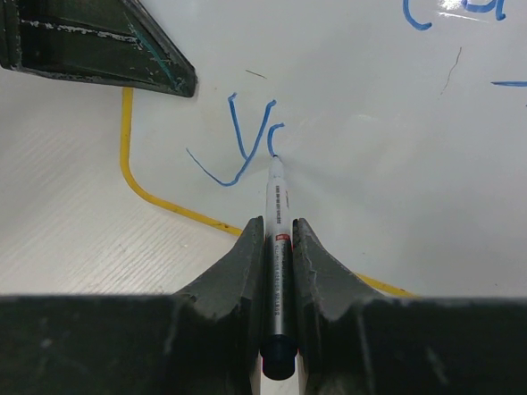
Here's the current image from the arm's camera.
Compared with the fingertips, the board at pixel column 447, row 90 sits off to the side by 3.1 inches right.
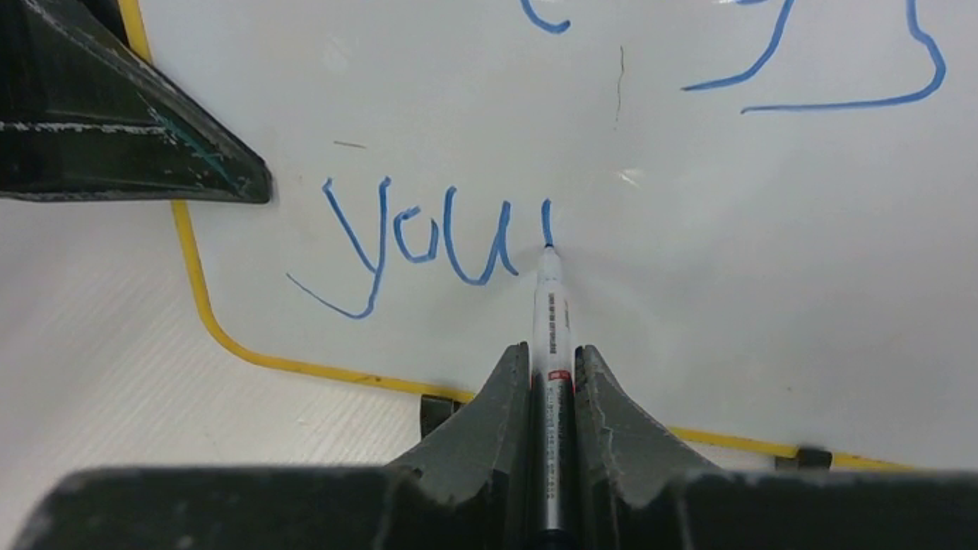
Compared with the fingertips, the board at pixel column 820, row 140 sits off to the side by 3.0 inches right.
